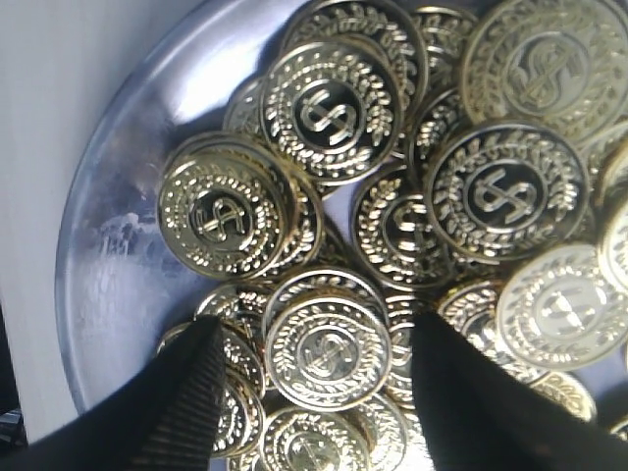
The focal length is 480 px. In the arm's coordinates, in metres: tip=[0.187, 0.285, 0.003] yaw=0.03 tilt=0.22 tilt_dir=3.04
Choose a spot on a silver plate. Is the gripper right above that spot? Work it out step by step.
Silver plate: pixel (125, 289)
Where the gripper would land: (325, 332)
Gap right in the picture ≈ -0.058 m
Gap up in the picture ≈ 0.005 m
Picture right, in the arm's axes = (cos(yaw), sin(yaw)) = (cos(0.03), sin(0.03)) = (1.000, 0.030)
Picture up, in the arm's axes = (-sin(yaw), cos(yaw)) = (-0.030, 1.000)
Move = gap right * picture right + gap up * picture up = -0.058 * (1.000, 0.030) + 0.005 * (-0.030, 1.000) = (-0.058, 0.003) m
Goal = tip + move = (0.187, 0.285) + (-0.058, 0.003) = (0.129, 0.288) m
Length of the move = sqrt((-0.058)^2 + 0.003^2) = 0.058 m
Lined up (within 0.02 m)? 0.058 >= 0.02, so no
